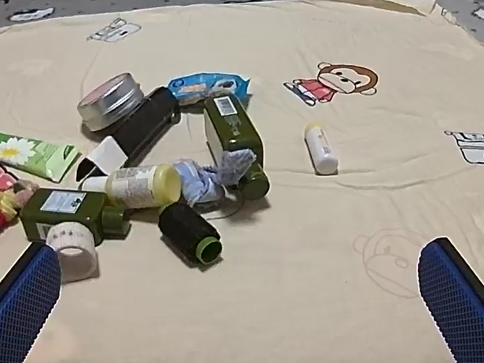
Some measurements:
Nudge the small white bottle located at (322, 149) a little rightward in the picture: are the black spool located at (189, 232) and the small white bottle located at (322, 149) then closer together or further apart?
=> further apart
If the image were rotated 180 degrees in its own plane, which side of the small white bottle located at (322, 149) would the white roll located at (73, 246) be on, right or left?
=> right
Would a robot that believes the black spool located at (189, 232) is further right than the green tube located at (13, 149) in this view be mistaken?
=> no
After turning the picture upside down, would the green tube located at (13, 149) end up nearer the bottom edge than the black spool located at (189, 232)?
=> yes
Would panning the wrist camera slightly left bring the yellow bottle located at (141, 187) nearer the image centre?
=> yes
